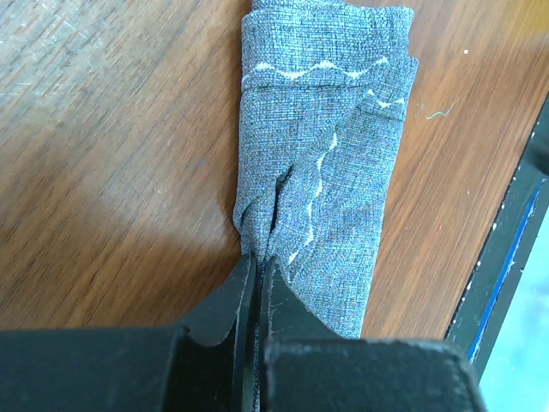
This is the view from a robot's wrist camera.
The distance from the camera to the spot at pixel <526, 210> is 37cm.
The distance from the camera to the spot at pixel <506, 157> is 32cm.
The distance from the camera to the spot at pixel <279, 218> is 14cm.
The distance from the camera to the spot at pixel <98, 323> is 12cm.
